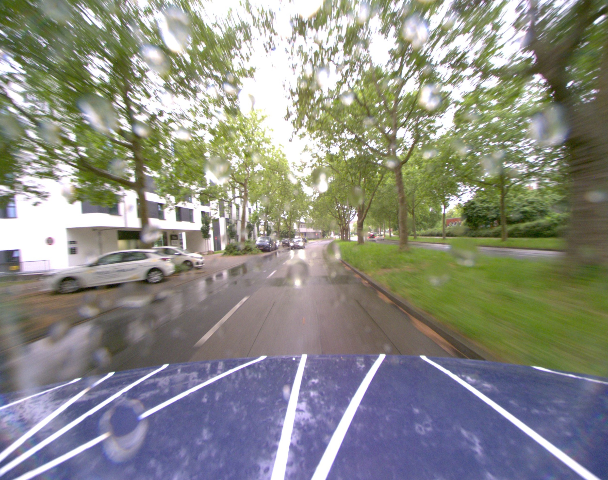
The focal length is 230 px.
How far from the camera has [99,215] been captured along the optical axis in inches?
840

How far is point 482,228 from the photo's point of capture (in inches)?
1666

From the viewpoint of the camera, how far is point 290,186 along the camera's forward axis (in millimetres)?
33613

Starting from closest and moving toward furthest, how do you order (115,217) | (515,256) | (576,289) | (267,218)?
(576,289)
(515,256)
(115,217)
(267,218)

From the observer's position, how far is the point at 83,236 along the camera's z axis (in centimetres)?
2256

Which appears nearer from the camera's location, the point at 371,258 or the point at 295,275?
the point at 295,275

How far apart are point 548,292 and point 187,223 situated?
37092mm

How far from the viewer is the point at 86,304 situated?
23.8 ft

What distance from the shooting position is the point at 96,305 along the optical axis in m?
7.07

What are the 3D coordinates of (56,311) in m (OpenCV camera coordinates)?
(-7.00, 2.02, 6.57)

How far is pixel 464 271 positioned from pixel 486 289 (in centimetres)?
398

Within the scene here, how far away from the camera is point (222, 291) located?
8045mm

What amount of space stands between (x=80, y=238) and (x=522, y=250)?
128 ft

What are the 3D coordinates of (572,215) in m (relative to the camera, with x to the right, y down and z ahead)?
(5.18, -0.47, 4.43)

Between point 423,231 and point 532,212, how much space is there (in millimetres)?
42325

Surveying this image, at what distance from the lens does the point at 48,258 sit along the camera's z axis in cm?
2111

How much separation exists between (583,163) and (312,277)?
7749 mm

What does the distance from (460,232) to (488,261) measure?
36.5 meters

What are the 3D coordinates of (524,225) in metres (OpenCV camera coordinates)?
(28.55, -1.90, 29.74)

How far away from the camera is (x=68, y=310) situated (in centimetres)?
666

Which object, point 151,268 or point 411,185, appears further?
point 411,185

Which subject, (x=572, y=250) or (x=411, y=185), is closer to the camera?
(x=572, y=250)

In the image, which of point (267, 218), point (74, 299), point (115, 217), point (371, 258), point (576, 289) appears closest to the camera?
point (576, 289)
